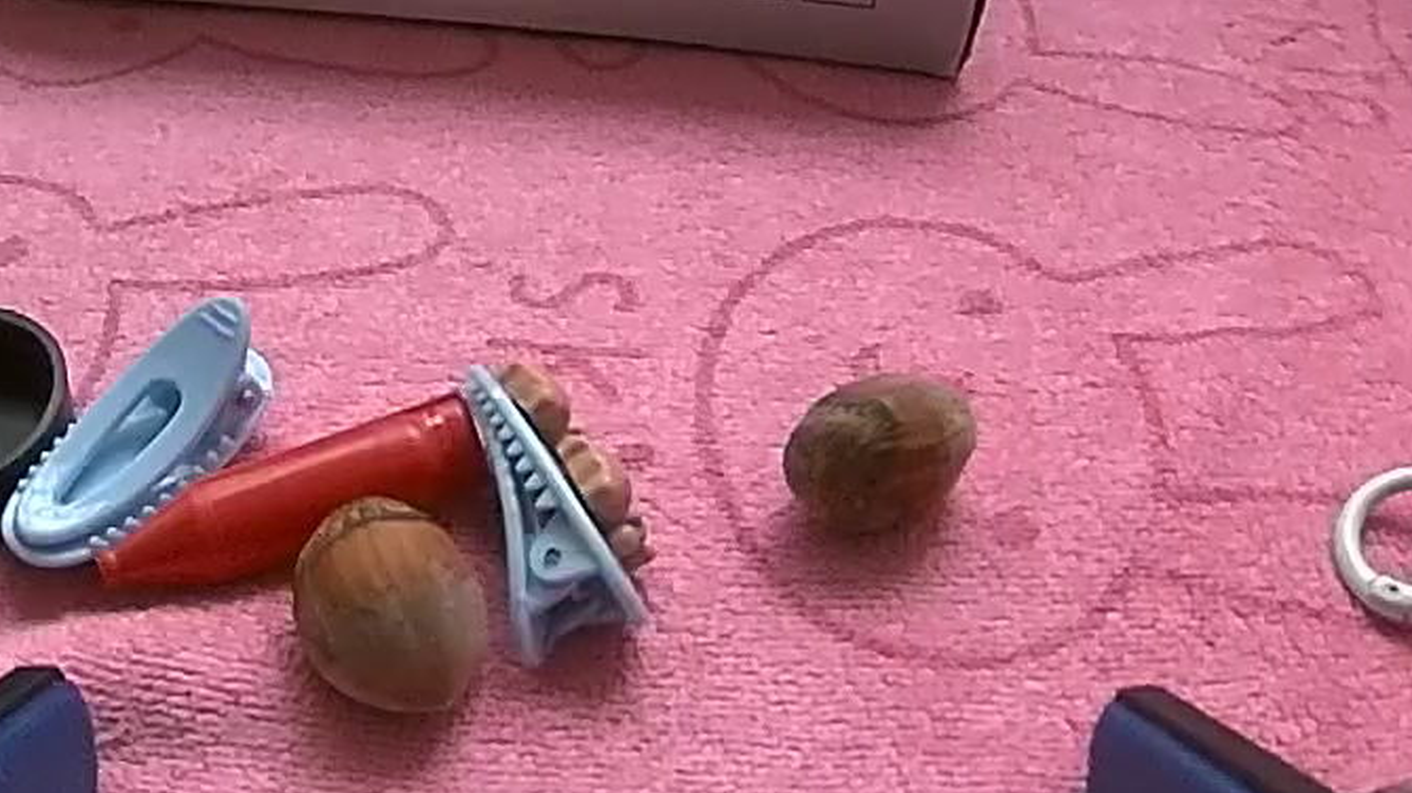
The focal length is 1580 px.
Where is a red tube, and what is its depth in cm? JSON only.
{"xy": [241, 528], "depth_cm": 17.2}
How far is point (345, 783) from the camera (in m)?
0.156
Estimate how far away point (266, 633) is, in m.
0.170
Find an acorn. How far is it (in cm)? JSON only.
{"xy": [874, 452], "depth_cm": 17.6}
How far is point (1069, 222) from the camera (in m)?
0.233
